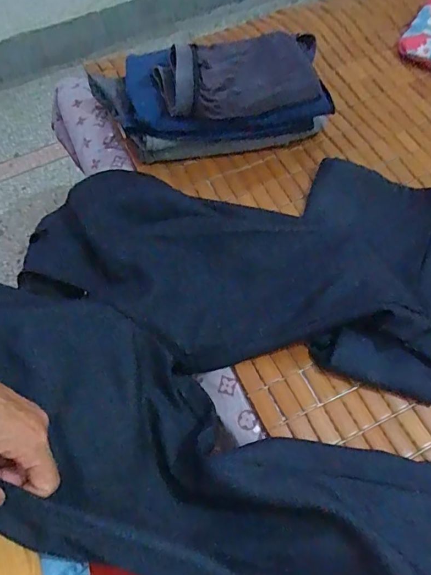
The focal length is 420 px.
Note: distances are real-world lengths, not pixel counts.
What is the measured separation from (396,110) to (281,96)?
0.22 m

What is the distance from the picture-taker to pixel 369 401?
0.45 meters

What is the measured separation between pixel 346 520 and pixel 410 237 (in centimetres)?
32.8

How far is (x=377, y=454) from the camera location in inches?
16.05

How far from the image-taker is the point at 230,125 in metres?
0.57

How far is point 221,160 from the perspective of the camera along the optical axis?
1.991 feet

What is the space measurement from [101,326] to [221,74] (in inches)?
14.21

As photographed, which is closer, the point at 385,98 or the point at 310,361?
the point at 310,361

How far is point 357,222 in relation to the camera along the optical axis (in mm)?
519

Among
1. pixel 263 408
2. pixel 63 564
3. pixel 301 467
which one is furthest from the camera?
pixel 263 408

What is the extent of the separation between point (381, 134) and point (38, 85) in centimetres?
132.8

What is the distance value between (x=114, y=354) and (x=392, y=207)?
38.7cm

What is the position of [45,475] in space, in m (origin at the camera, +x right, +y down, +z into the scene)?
(-0.120, 0.133, 0.298)

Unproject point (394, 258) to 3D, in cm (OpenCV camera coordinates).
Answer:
(20.8, -3.3, 48.8)

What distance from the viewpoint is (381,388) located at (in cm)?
45.2

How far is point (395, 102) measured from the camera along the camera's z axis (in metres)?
0.66

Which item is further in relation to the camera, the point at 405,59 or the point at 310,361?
the point at 405,59

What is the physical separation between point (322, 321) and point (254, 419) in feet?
0.41

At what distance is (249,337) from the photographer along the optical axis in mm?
461

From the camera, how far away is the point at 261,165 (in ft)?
1.99

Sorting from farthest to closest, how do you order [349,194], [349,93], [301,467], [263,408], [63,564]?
[349,93] → [349,194] → [263,408] → [301,467] → [63,564]

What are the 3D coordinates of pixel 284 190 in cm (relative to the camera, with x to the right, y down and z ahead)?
(9.7, -13.5, 58.9)

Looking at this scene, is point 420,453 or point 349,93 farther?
point 349,93
